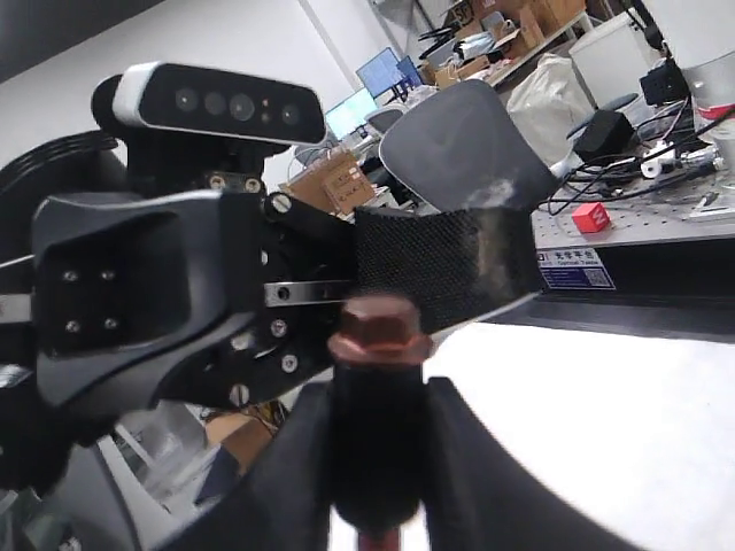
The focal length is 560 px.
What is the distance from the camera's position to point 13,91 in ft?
14.176

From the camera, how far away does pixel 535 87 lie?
347.6 centimetres

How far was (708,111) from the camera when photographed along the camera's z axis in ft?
2.034

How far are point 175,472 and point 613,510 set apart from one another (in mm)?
3364

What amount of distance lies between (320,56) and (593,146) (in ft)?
14.896

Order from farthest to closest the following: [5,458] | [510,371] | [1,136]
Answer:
[1,136]
[510,371]
[5,458]

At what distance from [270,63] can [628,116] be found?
435.9 centimetres

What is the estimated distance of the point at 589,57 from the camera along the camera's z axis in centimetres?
359.9

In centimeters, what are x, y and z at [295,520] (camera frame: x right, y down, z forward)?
(-1.1, 3.8, 8.1)

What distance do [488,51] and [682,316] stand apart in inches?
142.41

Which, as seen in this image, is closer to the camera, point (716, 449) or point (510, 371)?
point (716, 449)

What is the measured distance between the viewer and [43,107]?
438.6 centimetres

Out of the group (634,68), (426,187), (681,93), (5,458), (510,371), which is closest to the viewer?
(5,458)

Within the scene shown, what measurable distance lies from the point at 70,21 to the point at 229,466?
3547 millimetres

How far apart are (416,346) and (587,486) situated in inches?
17.78

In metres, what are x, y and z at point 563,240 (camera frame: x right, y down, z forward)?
(0.283, -0.016, 0.828)

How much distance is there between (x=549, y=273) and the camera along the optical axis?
87.5 cm

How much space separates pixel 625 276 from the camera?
746 millimetres

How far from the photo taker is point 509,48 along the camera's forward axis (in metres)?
3.870

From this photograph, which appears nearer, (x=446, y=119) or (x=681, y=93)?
(x=681, y=93)

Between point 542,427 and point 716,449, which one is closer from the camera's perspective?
point 716,449

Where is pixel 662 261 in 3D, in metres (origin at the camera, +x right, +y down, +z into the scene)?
(0.352, 0.012, 0.685)

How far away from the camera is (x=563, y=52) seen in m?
3.817
